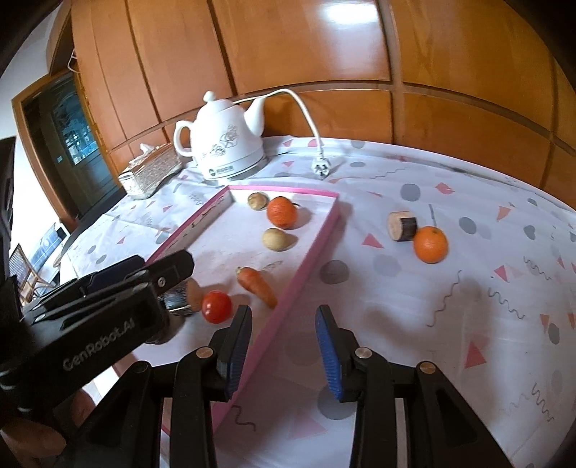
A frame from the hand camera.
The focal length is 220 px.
nearer to lens (the red tomato / the patterned cloth) - the patterned cloth
width of the red tomato in scene - 2.8cm
viewer distance to the white kettle - 36.2cm
the carrot depth from viewpoint - 20.3cm
